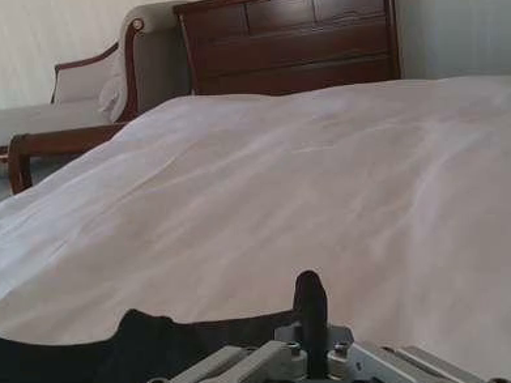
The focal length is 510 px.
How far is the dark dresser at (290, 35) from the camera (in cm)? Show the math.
True size ≈ 110.8 cm
Edges: (187, 50), (394, 21)
Size in pixels = √((394 − 187)² + (50 − 21)²) = 209 px
Depth = focal length × true size ÷ size in pixels = 510 × 110.8 ÷ 209 = 270.4 cm
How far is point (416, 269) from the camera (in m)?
0.425
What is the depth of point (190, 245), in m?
0.543
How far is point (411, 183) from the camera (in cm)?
59.3
